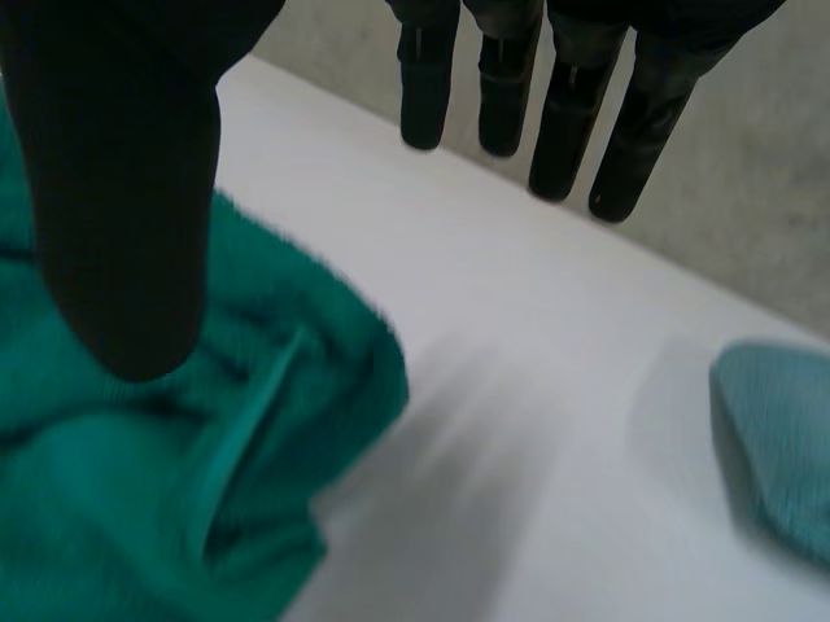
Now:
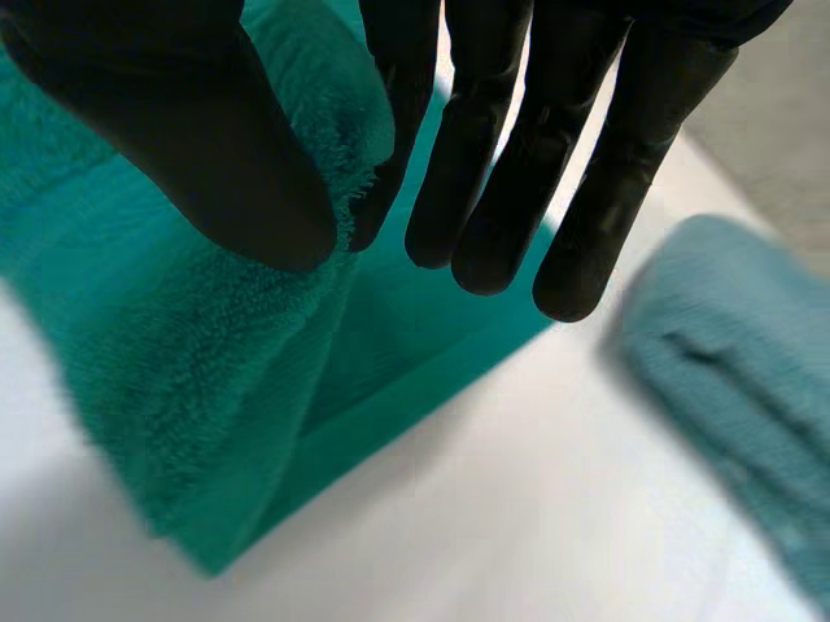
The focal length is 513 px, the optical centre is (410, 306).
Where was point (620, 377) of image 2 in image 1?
[771, 550]
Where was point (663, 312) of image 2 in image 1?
[801, 488]
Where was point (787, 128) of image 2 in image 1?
[743, 228]
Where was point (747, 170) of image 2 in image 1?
[725, 269]
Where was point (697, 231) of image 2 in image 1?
[752, 370]
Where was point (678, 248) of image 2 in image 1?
[755, 399]
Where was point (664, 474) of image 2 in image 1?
out of view
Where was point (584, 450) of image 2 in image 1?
out of view
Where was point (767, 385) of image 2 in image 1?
out of view
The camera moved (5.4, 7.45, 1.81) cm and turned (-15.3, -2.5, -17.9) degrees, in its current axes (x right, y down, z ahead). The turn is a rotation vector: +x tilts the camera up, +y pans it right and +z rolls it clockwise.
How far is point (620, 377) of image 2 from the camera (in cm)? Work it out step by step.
In image 1: (771, 550)
Lens distortion: small
Corrected for the turn = (771, 550) rotated by (15.3, 2.5, 17.9) degrees = (698, 495)
Parallax in y = 495 - 377 = 118 px
Pixels from centre = 495 - 306 = 189 px
Depth = (focal length · move down - pixels from centre · move ahead) / parallax = (513 · 7.45 - 189 · 1.81) / 118 = (3821.85 - 342.09) / 118 = 3479.76 / 118 = 29.5 cm
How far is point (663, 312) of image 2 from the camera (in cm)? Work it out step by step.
In image 1: (801, 488)
Lens distortion: small
Corrected for the turn = (801, 488) rotated by (15.3, 2.5, 17.9) degrees = (751, 456)
Parallax in y = 456 - 312 = 144 px
Pixels from centre = 456 - 306 = 150 px
Depth = (focal length · move down - pixels from centre · move ahead) / parallax = (513 · 7.45 - 150 · 1.81) / 144 = (3821.85 - 271.5) / 144 = 3550.35 / 144 = 24.7 cm
